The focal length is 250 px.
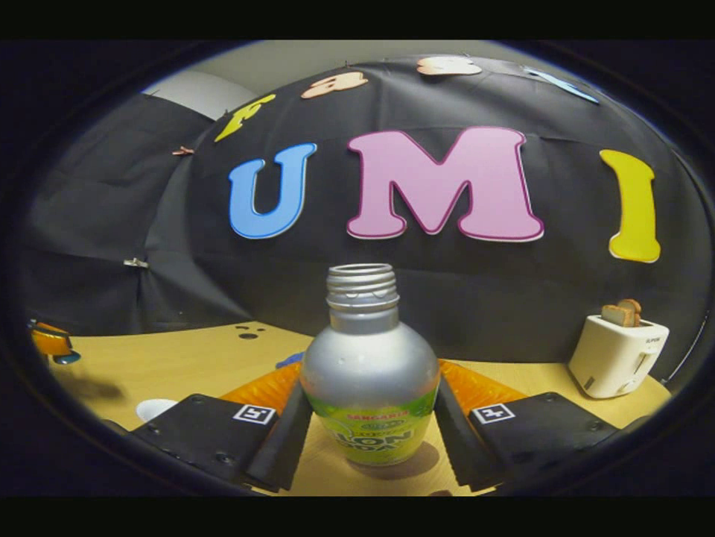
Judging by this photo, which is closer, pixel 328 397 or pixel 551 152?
pixel 328 397

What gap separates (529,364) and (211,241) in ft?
2.934

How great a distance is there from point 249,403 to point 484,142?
21.37 inches

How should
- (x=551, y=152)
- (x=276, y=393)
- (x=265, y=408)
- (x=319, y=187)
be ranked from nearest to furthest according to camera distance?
(x=265, y=408)
(x=276, y=393)
(x=551, y=152)
(x=319, y=187)

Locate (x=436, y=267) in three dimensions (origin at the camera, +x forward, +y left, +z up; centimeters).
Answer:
(43.4, -15.0, 0.3)

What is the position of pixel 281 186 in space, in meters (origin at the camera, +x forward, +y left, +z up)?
(0.544, 0.195, 0.235)

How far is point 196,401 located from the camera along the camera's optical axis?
6.6 cm

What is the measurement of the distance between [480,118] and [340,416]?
59.4 cm

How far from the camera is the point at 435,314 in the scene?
1.479 ft

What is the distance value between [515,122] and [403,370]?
57.3cm

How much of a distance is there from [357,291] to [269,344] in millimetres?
526

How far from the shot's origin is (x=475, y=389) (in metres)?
0.087

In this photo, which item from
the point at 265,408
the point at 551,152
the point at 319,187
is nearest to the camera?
the point at 265,408

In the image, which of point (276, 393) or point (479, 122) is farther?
point (479, 122)

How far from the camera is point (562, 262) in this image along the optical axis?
32.3 cm

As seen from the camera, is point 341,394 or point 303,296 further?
point 303,296

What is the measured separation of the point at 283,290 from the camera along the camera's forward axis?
0.605 m

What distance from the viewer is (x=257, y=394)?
9.1 centimetres

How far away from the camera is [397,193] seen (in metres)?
0.446

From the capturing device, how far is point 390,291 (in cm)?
9.4

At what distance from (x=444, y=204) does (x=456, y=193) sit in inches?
1.35

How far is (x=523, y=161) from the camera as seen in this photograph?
334mm

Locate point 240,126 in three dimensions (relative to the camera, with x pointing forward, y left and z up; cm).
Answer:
(52.8, 36.1, 48.6)
